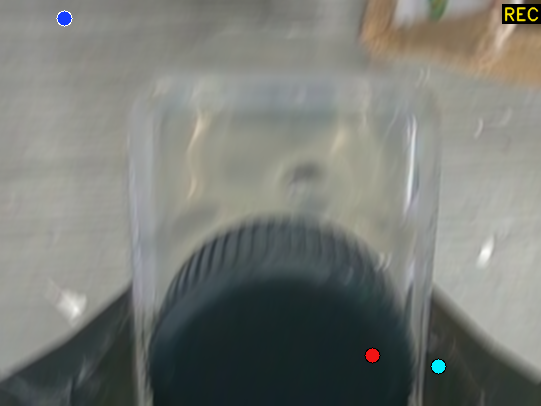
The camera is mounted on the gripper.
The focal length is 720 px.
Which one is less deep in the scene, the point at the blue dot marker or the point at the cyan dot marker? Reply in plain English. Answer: The point at the cyan dot marker is closer to the camera.
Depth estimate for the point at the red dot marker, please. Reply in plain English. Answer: Around 89 mm.
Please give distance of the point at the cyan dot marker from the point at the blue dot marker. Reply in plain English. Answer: Just about 243 mm.
